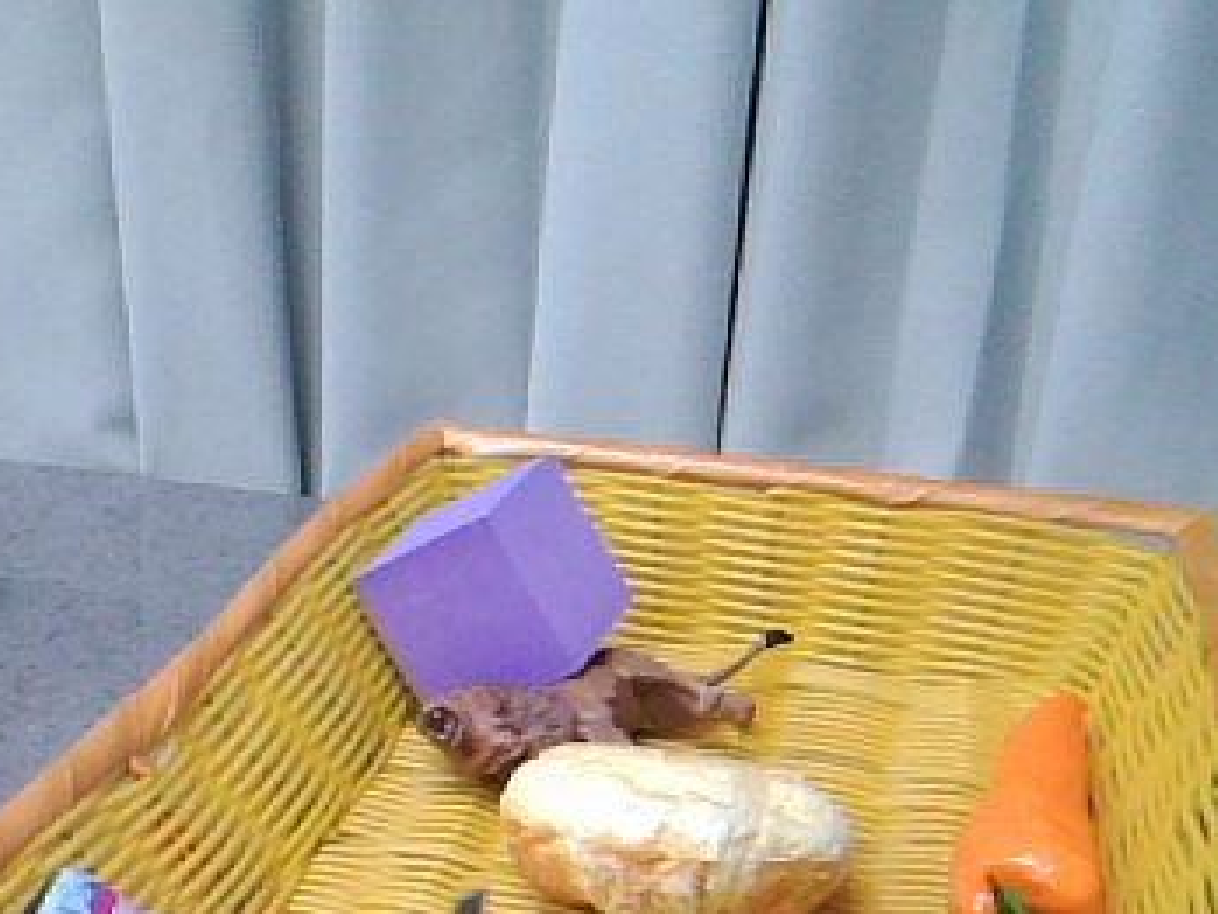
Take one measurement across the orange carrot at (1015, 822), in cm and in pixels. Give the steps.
True span ≈ 3.3 cm
Opposite edges: (967, 822), (1093, 822)
Span in pixels = 1093 - 967 = 126 px
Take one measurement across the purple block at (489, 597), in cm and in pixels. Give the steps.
True span ≈ 8.1 cm
Opposite edges: (389, 648), (602, 541)
Span in pixels = √((602 - 389)² + (648 - 541)²) = 238 px
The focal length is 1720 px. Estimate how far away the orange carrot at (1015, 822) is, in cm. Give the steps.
Depth = focal length · true span / span in pixels = 1720 · 3.3 / 126 = 45.0 cm
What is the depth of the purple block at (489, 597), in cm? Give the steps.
Depth = focal length · true span / span in pixels = 1720 · 8.1 / 238 = 58.5 cm
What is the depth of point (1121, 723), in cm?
55.0
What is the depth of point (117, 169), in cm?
78.0
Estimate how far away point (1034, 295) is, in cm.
70.8
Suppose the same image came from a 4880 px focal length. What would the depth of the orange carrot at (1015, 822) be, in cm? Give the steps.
Depth = focal length · true span / span in pixels = 4880 · 3.3 / 126 = 127.8 cm
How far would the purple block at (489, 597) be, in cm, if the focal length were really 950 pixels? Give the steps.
Depth = focal length · true span / span in pixels = 950 · 8.1 / 238 = 32.3 cm
